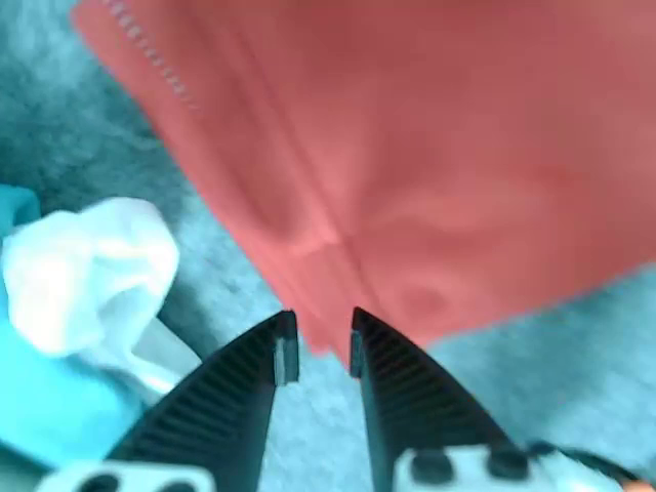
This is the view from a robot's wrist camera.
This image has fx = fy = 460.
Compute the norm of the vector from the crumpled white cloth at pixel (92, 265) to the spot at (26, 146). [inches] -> 1.8 in
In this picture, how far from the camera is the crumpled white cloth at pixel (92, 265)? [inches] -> 4.5 in
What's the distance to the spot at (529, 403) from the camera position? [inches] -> 8.0 in
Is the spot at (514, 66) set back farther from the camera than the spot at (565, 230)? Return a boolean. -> false
